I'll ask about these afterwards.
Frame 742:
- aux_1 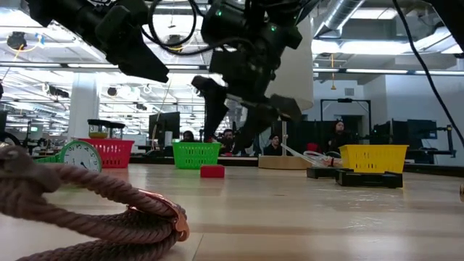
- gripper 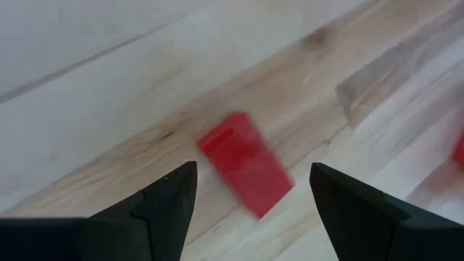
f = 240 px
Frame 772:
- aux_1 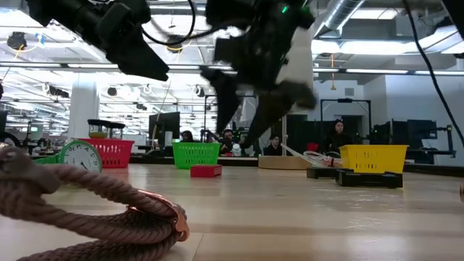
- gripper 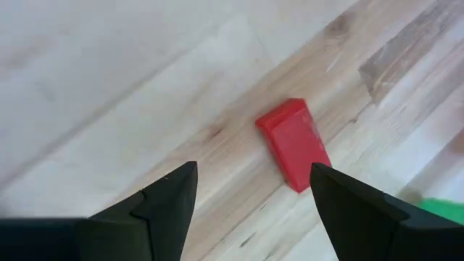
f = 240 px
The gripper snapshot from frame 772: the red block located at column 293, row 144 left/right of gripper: right
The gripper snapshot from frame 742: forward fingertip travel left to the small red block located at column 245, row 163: 3.5 cm
